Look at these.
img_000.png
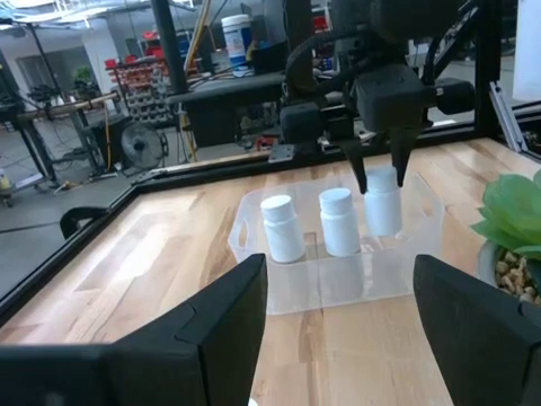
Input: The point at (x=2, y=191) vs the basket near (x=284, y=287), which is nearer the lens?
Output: the basket near (x=284, y=287)
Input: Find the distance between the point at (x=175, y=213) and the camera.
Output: approx. 708 millimeters
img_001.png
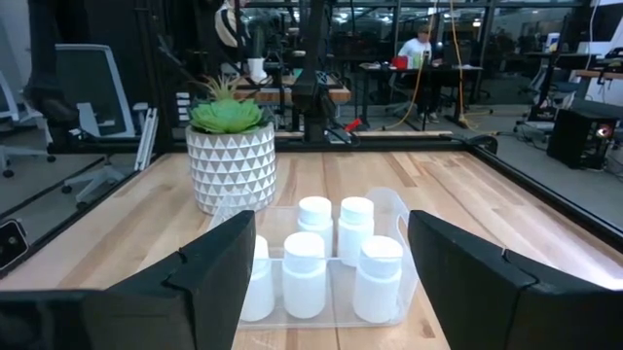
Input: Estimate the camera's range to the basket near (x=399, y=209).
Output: approx. 321 millimeters
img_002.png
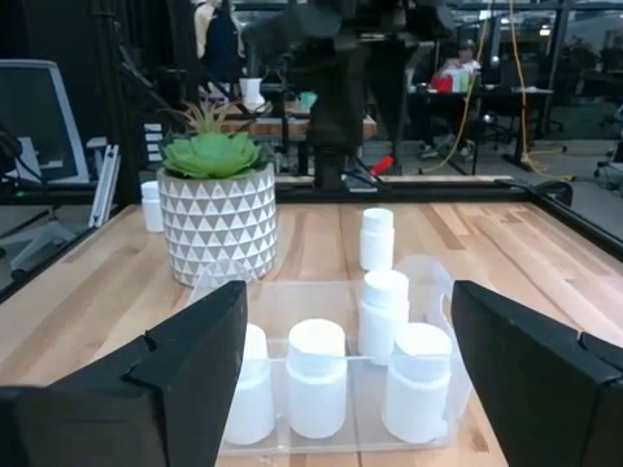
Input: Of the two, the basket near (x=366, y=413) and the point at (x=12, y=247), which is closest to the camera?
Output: the basket near (x=366, y=413)
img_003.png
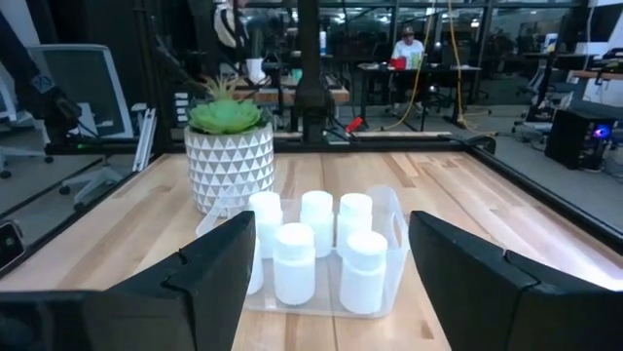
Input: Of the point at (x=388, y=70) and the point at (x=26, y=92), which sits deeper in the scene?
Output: the point at (x=388, y=70)
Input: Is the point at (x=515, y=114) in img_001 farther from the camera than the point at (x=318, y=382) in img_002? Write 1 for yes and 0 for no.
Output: 1
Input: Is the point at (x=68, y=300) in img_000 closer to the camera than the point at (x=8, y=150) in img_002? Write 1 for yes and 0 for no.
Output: 1
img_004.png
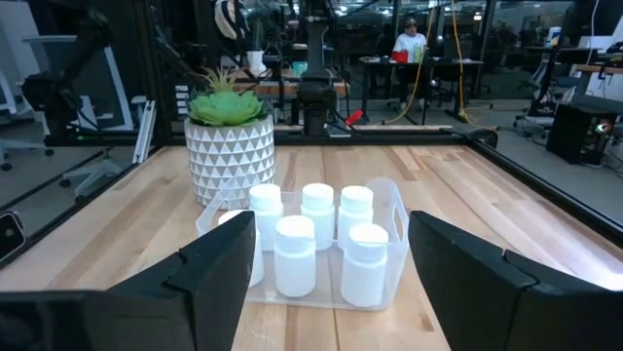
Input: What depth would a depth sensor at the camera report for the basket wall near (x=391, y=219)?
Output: approx. 350 millimeters
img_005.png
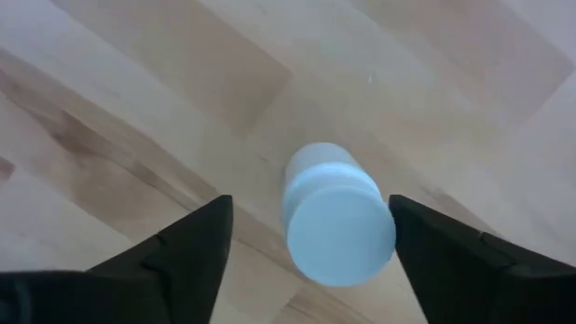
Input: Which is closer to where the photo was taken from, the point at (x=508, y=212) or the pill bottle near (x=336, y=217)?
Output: the pill bottle near (x=336, y=217)
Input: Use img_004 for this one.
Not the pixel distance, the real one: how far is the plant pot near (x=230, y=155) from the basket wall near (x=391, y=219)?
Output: approx. 228 millimeters
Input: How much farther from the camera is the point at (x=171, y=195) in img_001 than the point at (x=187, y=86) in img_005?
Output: 388 millimeters
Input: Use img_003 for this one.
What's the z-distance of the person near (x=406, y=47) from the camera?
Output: approx. 3437 millimeters
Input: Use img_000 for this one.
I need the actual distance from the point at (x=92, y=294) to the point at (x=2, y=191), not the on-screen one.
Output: approx. 4183 millimeters
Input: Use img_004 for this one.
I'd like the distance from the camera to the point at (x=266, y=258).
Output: approx. 282 millimeters
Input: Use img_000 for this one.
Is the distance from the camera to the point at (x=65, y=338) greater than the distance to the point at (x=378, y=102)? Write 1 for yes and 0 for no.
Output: 1
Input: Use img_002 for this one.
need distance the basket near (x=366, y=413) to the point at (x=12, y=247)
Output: approx. 2782 millimeters
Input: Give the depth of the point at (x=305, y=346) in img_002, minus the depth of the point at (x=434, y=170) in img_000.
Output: -415 millimeters
